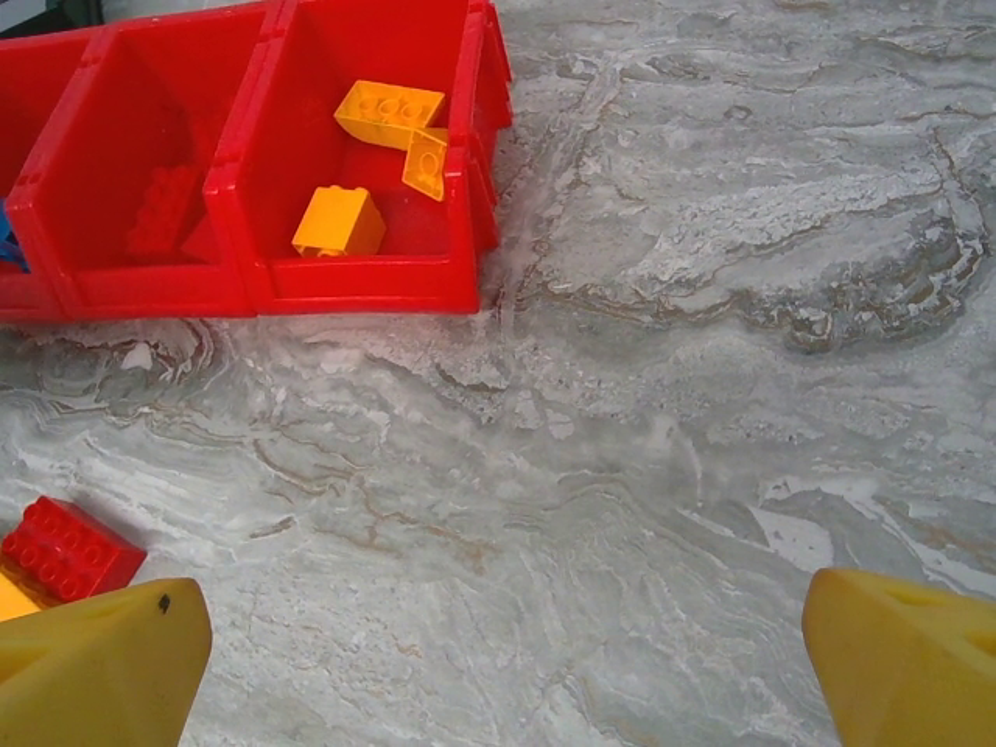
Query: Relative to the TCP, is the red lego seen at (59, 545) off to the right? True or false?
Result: false
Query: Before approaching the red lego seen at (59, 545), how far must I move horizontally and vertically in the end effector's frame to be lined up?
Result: left by 8.5 inches, then down by 5.1 inches
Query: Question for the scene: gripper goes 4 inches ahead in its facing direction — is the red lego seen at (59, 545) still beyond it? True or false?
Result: true
